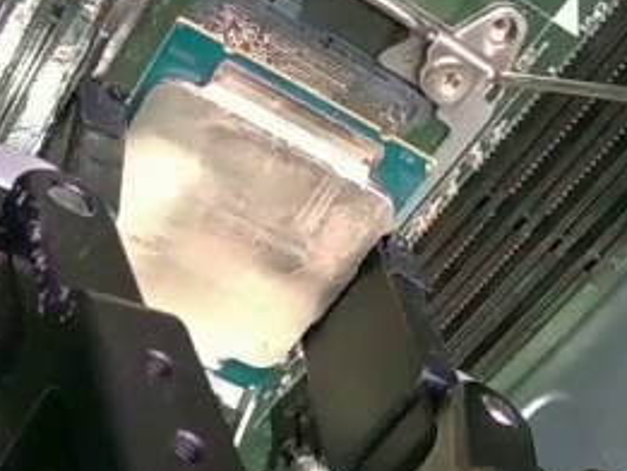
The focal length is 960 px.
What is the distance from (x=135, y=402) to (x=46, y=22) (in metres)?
0.116

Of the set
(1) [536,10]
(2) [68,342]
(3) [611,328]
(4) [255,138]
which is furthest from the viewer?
(3) [611,328]

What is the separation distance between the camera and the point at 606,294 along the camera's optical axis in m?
0.226

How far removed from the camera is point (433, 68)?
18.6cm

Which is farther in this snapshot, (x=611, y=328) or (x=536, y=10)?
(x=611, y=328)

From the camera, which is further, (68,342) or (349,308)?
(349,308)

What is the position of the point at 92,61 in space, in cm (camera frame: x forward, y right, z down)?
(18.0, -4.2, -3.3)

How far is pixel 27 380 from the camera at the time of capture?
3.61 inches

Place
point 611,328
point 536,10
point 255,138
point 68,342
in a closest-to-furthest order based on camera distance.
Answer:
point 68,342, point 255,138, point 536,10, point 611,328

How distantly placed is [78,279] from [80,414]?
0.019 m

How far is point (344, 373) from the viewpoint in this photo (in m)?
0.144

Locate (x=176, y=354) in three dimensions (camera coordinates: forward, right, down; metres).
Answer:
(0.088, -0.013, 0.011)

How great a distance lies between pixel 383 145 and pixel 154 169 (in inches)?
1.37

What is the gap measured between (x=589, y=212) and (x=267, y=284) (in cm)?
9.1

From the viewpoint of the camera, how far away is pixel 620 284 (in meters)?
0.225

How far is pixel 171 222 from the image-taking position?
0.469 ft

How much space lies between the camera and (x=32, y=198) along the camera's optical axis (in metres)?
0.107

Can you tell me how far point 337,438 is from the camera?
5.43 inches

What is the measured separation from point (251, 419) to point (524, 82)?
0.101 meters

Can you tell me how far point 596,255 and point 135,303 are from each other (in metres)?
0.148

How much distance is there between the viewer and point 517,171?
0.668ft

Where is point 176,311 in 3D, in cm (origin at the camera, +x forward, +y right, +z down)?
(15.1, -2.2, 1.2)

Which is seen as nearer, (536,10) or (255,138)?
(255,138)
